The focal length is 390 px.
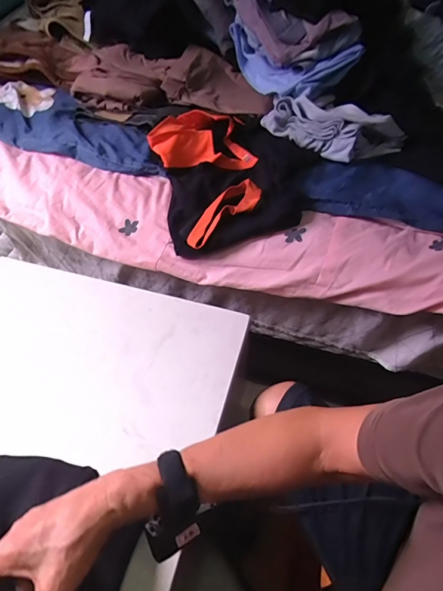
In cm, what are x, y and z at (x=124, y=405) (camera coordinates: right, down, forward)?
(-14.4, 16.2, 57.8)

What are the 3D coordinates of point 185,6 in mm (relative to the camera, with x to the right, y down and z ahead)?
(-78, -636, 857)

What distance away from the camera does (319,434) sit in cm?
35.6

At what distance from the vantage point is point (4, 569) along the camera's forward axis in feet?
1.022

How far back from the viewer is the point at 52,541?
12.39 inches

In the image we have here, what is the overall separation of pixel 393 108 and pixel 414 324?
1.690 ft

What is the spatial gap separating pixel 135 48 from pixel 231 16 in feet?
0.811

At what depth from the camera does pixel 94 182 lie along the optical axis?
0.705 m

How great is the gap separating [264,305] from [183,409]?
0.774ft

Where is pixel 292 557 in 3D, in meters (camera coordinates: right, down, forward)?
(0.134, 0.495, 0.737)

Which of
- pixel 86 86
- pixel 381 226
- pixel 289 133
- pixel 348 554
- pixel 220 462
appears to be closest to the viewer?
pixel 220 462

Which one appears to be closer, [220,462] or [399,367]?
[220,462]

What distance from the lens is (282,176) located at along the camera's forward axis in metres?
0.660

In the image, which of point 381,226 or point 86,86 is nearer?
point 381,226

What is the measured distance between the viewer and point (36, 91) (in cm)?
88.7

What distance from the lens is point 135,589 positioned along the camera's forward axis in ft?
1.489

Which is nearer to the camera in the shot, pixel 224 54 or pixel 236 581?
pixel 236 581

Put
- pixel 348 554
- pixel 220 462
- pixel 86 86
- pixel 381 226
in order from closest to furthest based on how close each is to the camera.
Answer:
pixel 220 462 < pixel 348 554 < pixel 381 226 < pixel 86 86

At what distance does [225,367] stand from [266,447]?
26.0 centimetres

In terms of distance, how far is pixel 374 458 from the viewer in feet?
0.992

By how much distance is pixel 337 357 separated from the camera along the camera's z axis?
0.765 metres

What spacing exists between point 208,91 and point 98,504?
0.796 metres

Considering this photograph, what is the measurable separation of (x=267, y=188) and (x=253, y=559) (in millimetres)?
700
